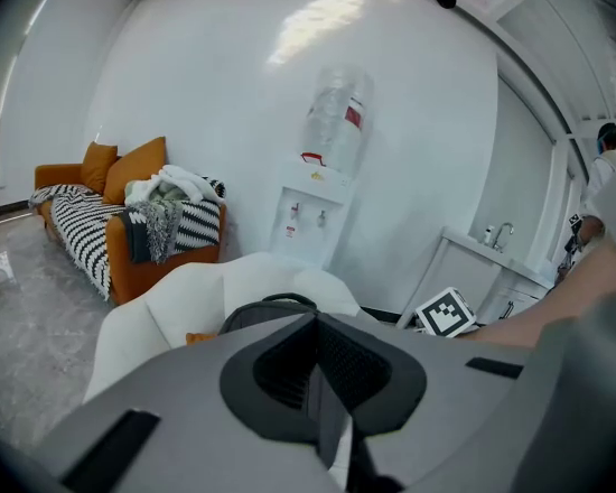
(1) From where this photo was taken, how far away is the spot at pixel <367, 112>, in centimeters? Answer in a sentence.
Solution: The camera sees the spot at pixel <367, 112> at a depth of 73.4 cm.
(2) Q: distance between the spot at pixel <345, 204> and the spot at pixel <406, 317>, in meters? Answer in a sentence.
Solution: The real-world distance between the spot at pixel <345, 204> and the spot at pixel <406, 317> is approximately 0.979 m.
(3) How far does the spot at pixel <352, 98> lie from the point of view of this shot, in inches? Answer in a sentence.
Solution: Looking through the camera, the spot at pixel <352, 98> is about 19.8 in away.
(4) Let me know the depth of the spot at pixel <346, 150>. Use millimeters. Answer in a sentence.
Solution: The spot at pixel <346, 150> sits 615 mm from the camera.
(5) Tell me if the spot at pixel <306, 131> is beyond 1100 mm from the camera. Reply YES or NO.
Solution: NO
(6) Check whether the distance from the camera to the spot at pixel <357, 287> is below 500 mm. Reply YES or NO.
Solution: NO
